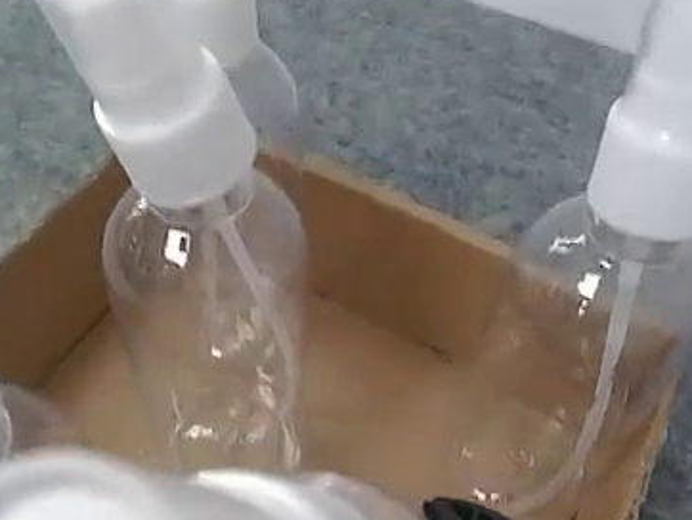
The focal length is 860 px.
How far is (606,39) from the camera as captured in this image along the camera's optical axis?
1.516 feet

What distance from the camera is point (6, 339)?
29.7 cm

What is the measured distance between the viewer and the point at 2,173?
38.8 centimetres

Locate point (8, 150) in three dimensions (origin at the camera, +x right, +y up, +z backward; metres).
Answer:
(-0.153, 0.049, -0.398)

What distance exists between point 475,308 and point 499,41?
21.8 cm

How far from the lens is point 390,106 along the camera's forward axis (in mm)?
432

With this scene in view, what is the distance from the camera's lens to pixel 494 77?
1.469ft

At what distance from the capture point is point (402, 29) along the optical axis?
0.47 metres

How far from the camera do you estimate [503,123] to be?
425 mm

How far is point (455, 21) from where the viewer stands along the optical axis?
0.47 meters

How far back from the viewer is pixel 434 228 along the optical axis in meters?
0.29

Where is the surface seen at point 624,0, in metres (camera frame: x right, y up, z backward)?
(0.139, 0.128, -0.445)

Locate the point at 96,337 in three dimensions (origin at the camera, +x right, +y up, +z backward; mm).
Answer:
(-96, -30, -331)
